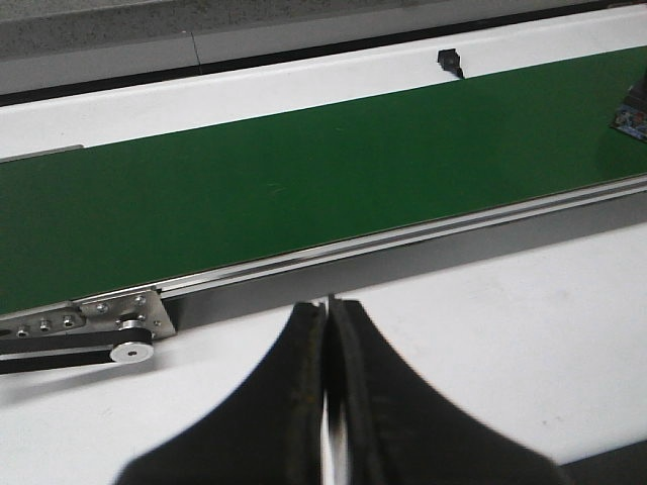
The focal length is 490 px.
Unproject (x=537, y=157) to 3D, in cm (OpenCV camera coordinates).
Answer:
(16.9, -5.0, 39.6)

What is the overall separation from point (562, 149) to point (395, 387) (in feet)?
1.237

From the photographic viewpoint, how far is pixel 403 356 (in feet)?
1.215

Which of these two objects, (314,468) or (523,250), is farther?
(523,250)

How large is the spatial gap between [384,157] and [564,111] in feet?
0.536

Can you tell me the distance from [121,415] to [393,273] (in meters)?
0.230

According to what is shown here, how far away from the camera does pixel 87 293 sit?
0.330 metres

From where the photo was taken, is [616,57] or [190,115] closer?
[616,57]

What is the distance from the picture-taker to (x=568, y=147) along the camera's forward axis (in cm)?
40.1

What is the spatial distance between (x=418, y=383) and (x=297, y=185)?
31.2 centimetres

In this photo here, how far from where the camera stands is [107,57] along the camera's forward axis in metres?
0.554

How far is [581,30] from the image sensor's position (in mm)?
632

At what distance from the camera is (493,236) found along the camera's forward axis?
1.434 feet

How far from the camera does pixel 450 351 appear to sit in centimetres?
37.2

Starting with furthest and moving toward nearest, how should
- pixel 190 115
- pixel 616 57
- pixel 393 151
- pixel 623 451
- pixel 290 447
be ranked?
pixel 190 115, pixel 616 57, pixel 393 151, pixel 623 451, pixel 290 447

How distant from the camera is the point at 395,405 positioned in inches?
2.88

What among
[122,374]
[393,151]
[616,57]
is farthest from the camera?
[616,57]

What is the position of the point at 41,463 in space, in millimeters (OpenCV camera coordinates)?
(-187, 161, 329)

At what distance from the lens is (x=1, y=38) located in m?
0.506

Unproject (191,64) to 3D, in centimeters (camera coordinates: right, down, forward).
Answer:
(-15.6, -18.4, 58.7)

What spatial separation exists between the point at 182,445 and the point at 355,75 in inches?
22.16

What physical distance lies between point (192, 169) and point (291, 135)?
0.284ft

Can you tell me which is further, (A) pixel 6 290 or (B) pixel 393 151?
(B) pixel 393 151
